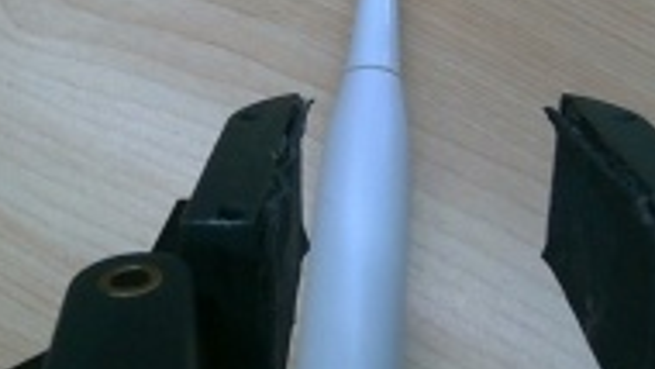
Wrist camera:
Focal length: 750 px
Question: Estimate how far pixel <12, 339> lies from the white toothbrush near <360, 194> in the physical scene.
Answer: Around 0.097 m.

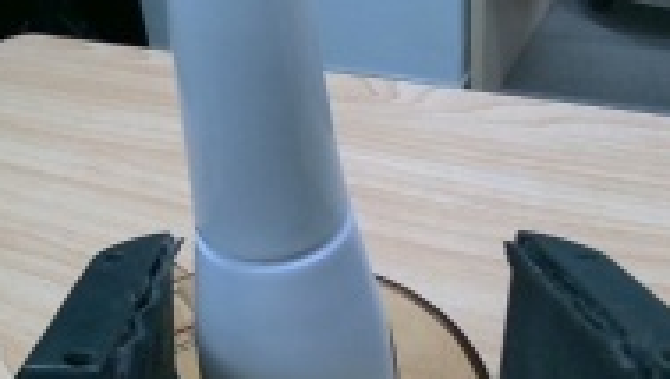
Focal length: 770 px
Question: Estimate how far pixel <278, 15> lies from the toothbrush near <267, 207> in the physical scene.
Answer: Around 0.017 m.

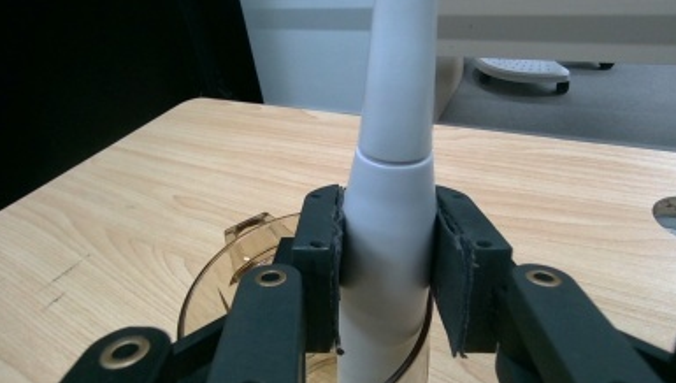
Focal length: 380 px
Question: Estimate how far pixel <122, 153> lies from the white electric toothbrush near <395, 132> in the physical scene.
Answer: Around 0.435 m.

